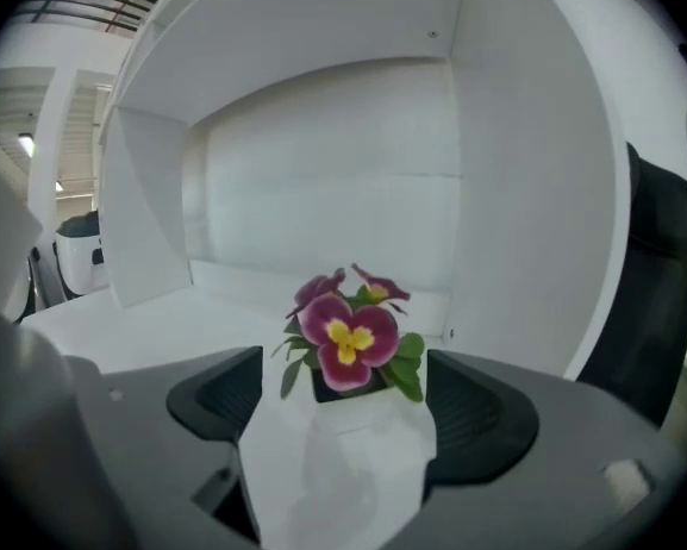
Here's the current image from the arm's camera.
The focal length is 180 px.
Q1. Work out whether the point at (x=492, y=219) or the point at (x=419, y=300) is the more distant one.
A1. The point at (x=419, y=300)

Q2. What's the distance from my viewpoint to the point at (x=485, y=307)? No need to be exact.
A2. 0.18 m

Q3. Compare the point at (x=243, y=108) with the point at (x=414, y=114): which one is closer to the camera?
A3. The point at (x=414, y=114)

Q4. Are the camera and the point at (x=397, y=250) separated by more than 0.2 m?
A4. Yes

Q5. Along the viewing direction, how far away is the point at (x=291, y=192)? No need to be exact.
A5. 0.36 m

